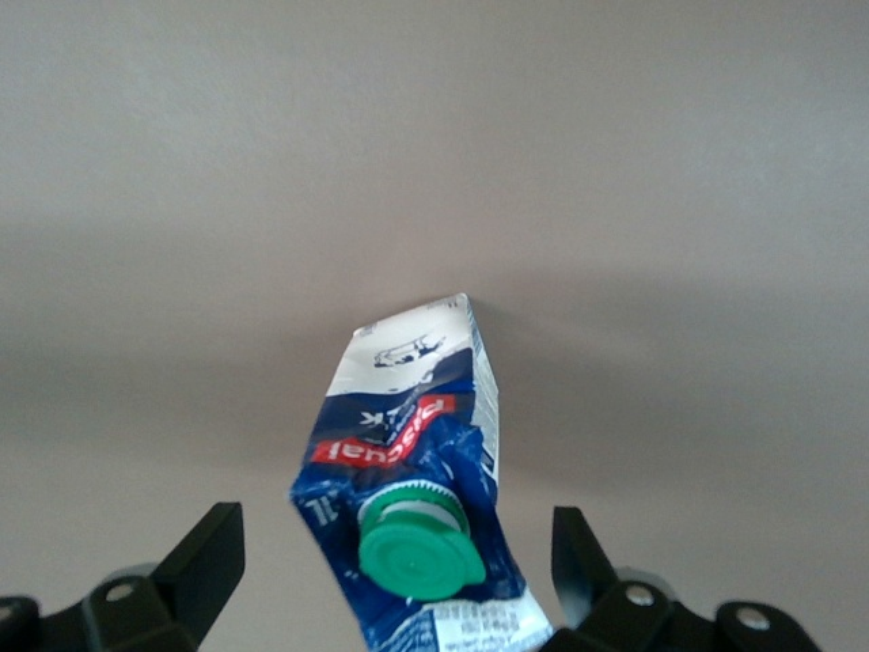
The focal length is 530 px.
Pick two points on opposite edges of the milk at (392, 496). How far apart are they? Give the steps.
True size ~ 5.8 cm
Opposite edges: (302, 517), (498, 472)
Apparent size = sqrt((498 - 302)**2 + (517 - 472)**2) = 201 px
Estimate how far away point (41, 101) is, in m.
0.295
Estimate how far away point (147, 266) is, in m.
0.320
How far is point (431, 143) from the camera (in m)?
0.301
